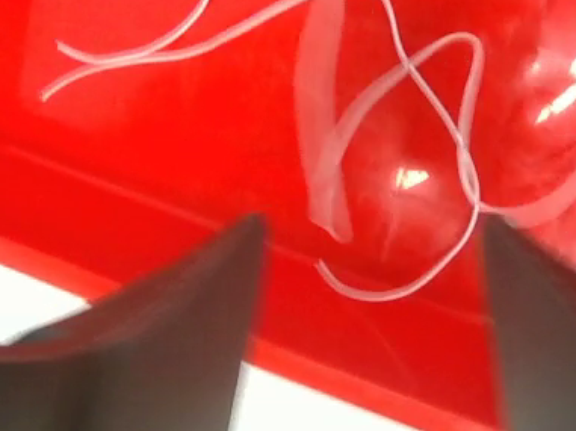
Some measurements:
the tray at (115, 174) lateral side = left
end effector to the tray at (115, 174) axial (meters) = 0.113
